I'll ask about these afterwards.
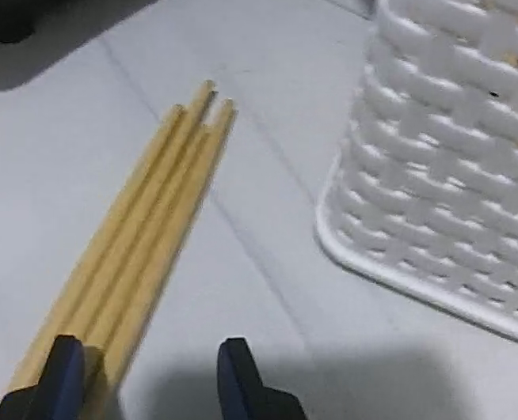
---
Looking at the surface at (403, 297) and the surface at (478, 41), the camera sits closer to the surface at (478, 41).
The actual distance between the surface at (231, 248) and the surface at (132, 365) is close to 0.051 meters.
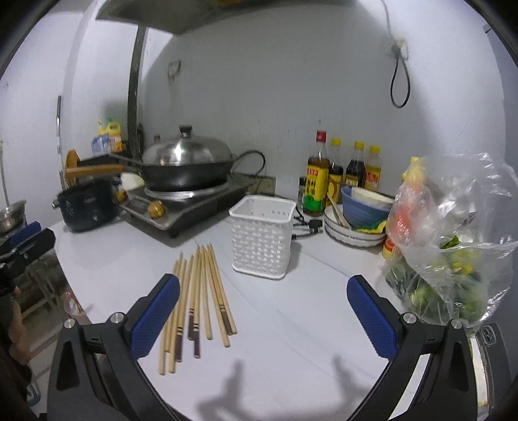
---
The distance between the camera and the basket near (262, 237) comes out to 0.315 meters.
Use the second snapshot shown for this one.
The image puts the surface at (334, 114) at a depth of 0.574 meters.
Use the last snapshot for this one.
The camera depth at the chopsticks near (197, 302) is 0.279 meters.
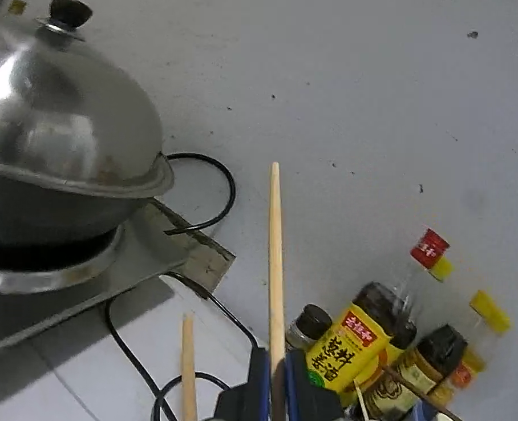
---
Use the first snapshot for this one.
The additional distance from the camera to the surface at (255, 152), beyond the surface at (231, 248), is 0.027 meters.
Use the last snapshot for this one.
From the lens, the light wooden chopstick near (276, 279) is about 0.149 meters away.
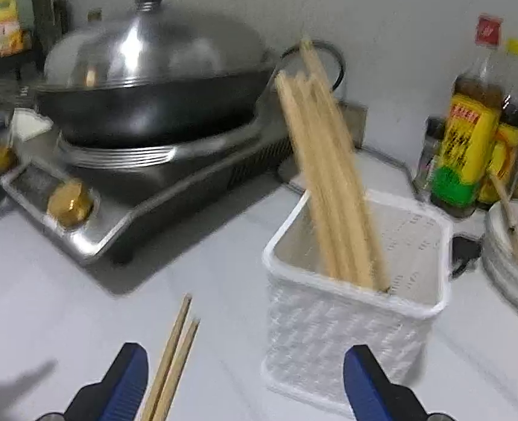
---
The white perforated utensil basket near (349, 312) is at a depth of 0.177 meters.
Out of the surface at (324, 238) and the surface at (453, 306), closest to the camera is the surface at (324, 238).
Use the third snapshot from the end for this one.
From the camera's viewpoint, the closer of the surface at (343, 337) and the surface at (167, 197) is the surface at (343, 337).
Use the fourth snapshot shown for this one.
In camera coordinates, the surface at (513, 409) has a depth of 0.212 meters.
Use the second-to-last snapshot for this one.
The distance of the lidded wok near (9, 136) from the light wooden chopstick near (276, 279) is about 0.171 meters.
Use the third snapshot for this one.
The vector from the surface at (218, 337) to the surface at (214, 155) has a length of 0.247 meters.
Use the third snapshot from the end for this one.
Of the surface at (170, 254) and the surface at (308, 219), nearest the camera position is the surface at (170, 254).
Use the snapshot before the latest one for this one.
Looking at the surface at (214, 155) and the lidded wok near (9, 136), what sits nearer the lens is the lidded wok near (9, 136).
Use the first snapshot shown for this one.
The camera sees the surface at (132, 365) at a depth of 0.131 meters.
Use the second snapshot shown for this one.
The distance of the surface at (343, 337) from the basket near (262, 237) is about 0.200 meters.
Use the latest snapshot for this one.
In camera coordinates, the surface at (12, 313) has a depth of 0.294 meters.
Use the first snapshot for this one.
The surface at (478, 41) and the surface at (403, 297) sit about 0.091 meters from each other.
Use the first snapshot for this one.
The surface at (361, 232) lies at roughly 0.143 meters from the camera.
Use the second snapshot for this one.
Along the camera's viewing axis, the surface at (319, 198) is 0.580 meters out.
